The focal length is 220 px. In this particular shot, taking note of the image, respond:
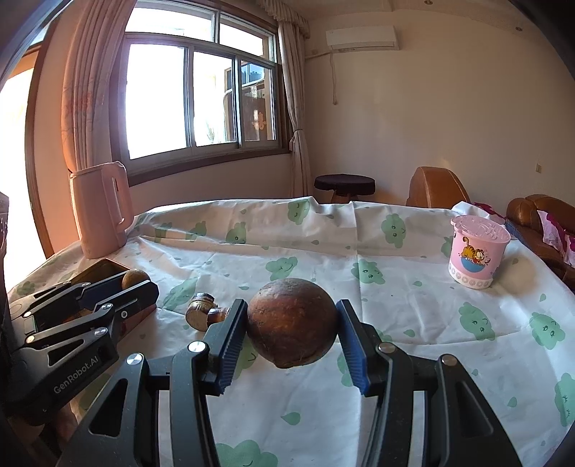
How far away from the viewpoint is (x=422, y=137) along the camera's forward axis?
1767 mm

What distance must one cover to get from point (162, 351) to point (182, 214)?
34.6 cm

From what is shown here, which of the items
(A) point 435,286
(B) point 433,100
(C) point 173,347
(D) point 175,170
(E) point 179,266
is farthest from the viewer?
(B) point 433,100

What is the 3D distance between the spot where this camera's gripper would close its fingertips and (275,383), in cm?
8.2

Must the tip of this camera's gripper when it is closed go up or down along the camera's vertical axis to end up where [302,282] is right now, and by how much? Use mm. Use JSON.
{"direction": "up", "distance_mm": 19}

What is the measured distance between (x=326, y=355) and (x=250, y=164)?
187.3cm

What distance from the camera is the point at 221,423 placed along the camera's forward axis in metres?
0.121

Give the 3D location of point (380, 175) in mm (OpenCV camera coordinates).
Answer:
(980, -785, 2170)

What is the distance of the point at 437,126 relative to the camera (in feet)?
5.318

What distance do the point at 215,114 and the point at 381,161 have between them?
171.0 cm

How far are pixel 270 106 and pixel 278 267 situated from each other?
2241 millimetres

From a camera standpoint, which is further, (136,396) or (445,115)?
(445,115)

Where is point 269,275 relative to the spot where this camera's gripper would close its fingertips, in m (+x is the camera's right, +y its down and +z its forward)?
(-0.030, 0.003, 0.181)

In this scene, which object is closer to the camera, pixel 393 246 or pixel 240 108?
pixel 393 246

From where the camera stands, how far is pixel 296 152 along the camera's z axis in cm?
220.0

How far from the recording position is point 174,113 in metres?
1.170

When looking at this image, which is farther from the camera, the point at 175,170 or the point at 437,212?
the point at 175,170

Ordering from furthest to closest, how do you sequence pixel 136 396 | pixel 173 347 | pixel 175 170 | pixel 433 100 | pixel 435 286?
pixel 433 100
pixel 175 170
pixel 435 286
pixel 173 347
pixel 136 396

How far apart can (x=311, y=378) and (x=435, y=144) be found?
2442 millimetres

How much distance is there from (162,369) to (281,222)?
350 mm

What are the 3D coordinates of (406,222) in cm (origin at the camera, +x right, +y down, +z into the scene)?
(20.4, -4.5, 34.7)

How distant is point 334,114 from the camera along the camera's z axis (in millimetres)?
2120

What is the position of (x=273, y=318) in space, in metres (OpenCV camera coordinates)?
(-0.007, 0.032, 0.095)

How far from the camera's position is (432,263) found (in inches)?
11.90

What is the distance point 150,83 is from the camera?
91.5 centimetres

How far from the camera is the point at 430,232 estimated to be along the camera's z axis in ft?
1.095

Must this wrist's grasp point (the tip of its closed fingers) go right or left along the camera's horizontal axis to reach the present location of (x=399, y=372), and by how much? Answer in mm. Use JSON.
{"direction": "right", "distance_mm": 35}
